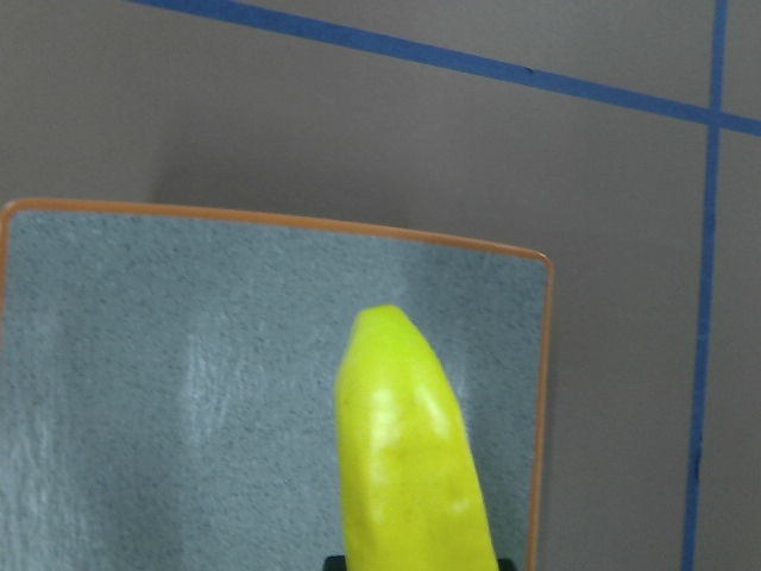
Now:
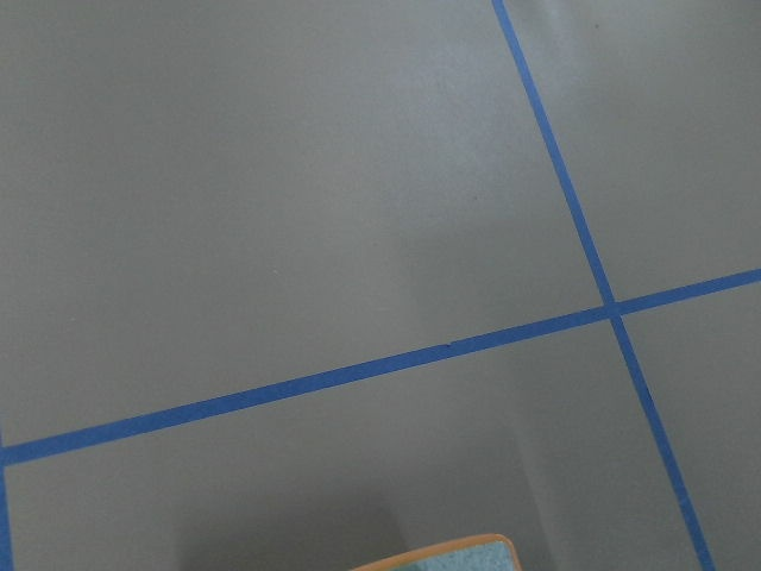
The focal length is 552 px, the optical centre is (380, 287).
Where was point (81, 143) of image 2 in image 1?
out of view
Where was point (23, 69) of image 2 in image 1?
out of view
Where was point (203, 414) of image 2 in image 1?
[229, 18]
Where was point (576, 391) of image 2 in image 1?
[643, 184]
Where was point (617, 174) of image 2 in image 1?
out of view
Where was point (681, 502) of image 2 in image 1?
[699, 338]
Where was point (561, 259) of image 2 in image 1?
[685, 37]
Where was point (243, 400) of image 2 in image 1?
[280, 23]
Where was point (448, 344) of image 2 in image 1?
[532, 70]
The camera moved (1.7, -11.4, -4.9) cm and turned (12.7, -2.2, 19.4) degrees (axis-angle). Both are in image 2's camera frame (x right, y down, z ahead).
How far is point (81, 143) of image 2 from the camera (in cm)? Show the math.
Match in image 1: out of view, so can't triangulate
Depth ≈ 35.8 cm
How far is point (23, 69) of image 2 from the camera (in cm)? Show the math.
Match in image 1: out of view, so can't triangulate
Depth ≈ 36.3 cm
